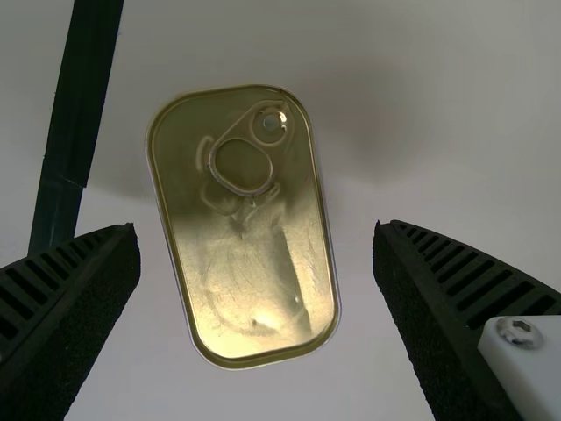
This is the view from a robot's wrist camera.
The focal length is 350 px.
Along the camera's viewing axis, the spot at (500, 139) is 6.9 inches out.
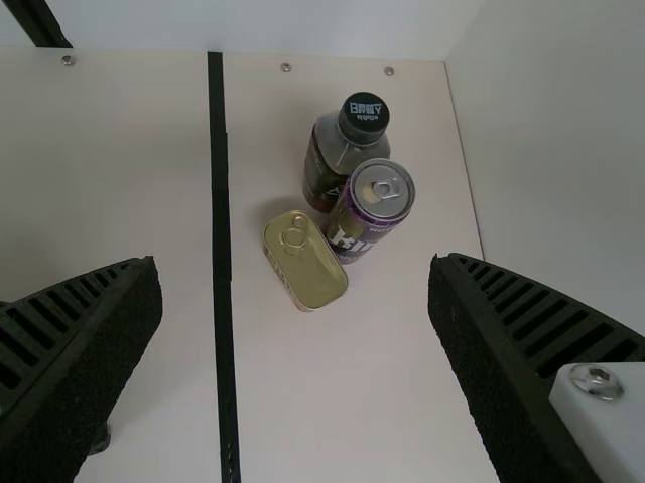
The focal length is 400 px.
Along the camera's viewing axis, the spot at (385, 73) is 21.1 inches out.
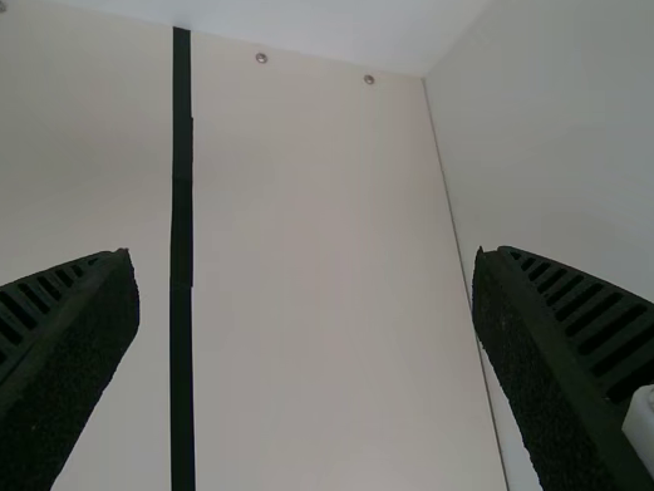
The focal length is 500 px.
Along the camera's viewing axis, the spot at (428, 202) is 23.1 inches out.
